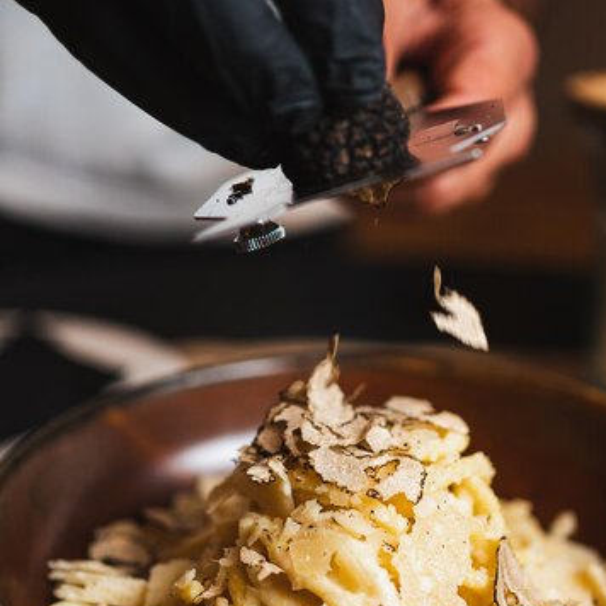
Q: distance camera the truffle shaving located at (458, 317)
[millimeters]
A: That's 507 millimeters.
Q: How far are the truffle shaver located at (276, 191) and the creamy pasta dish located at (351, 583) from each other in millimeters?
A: ~99 millimeters
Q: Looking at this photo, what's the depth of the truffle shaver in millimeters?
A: It's roughly 455 millimeters from the lens.
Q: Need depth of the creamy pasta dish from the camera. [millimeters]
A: I'd estimate 463 millimeters.
